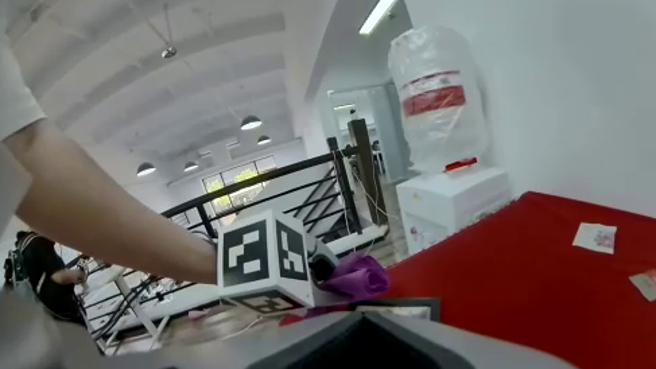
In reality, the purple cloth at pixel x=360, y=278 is 7.2 cm wide.
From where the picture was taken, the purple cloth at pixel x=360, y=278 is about 26.7 cm away.
